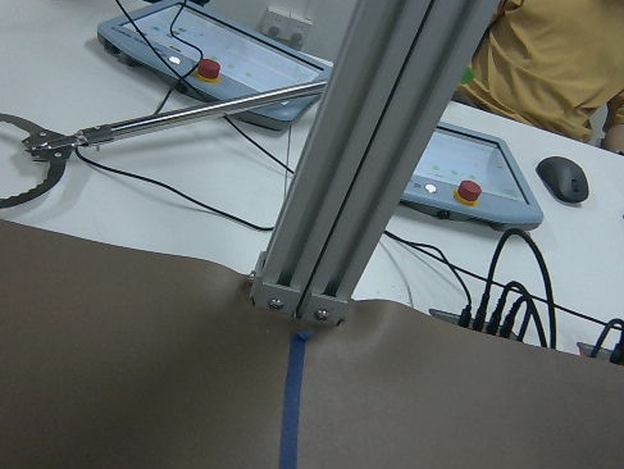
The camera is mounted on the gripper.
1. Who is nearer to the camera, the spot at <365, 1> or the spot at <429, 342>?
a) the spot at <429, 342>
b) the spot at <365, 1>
b
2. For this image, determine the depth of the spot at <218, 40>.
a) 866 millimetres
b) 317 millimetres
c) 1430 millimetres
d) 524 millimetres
a
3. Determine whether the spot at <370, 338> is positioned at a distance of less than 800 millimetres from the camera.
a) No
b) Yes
b
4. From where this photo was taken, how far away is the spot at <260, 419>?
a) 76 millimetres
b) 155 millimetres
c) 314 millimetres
c
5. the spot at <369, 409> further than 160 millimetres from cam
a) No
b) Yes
b
